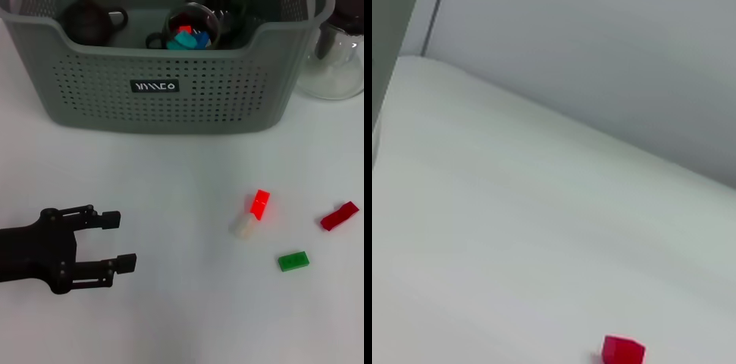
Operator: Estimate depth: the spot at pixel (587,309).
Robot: Approximately 52.2 cm.
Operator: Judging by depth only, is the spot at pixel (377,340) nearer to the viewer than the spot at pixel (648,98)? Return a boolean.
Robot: true
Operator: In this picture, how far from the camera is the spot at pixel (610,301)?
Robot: Close to 54.0 cm.
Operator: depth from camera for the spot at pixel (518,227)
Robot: 59.9 cm.
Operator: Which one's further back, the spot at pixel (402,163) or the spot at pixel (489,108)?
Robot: It's the spot at pixel (489,108).
